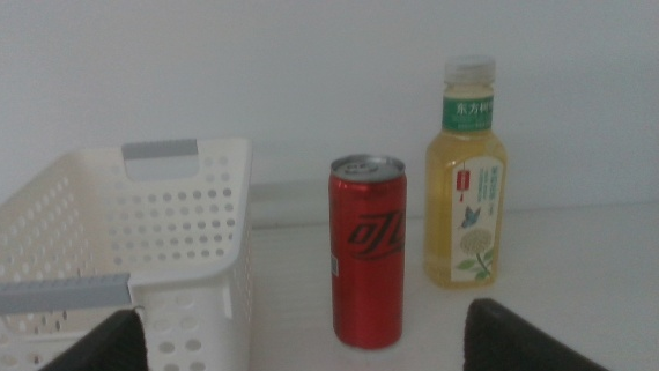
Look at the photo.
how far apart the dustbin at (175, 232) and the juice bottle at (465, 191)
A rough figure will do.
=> 28 centimetres
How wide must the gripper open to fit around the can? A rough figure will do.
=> 5 centimetres
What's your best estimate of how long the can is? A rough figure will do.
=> 16 centimetres
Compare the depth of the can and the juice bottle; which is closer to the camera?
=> The can
